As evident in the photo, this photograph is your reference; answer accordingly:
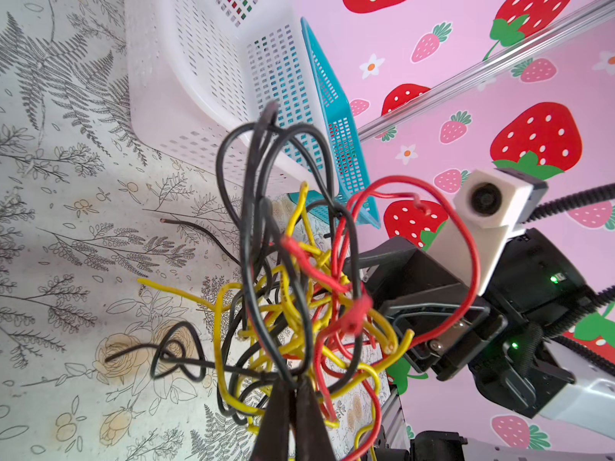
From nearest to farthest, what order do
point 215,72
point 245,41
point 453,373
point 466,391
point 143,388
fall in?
point 143,388
point 453,373
point 215,72
point 245,41
point 466,391

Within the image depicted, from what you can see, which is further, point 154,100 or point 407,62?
point 407,62

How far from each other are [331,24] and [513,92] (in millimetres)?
512

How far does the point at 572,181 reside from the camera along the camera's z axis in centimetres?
62.4

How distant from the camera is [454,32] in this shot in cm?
66.1

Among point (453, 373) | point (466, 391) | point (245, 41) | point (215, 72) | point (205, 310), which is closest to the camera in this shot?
point (453, 373)

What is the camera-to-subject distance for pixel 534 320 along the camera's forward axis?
239 millimetres

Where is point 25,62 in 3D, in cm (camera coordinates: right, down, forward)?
(-19.1, -10.7, 16.9)

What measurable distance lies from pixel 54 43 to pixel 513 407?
0.49m

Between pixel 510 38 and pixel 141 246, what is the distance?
3.096 ft

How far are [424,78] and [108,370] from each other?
900 millimetres

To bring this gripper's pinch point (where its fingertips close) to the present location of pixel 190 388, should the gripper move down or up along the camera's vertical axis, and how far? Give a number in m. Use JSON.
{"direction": "down", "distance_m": 0.065}

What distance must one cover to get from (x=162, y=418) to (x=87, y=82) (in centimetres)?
25.0

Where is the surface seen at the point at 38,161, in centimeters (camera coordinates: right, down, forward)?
(-17.3, -4.2, 15.8)

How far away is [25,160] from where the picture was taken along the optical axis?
0.15 m

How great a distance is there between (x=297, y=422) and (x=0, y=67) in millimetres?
255

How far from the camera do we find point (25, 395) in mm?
122

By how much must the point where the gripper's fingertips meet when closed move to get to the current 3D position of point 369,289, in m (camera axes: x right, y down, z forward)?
(0.058, -0.007, 0.130)

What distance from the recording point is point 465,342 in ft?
0.63

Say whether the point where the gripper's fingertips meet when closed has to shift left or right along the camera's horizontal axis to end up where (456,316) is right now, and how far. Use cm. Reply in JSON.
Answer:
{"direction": "right", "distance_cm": 10.1}

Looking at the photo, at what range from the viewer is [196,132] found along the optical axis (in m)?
0.20

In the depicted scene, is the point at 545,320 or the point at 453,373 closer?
the point at 453,373

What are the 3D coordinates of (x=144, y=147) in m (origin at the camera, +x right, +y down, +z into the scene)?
(-0.149, -0.070, 0.229)

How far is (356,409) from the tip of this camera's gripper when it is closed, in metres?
0.44

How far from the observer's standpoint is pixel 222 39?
1.330 ft

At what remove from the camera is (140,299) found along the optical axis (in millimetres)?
187

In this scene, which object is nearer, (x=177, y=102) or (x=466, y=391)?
(x=177, y=102)
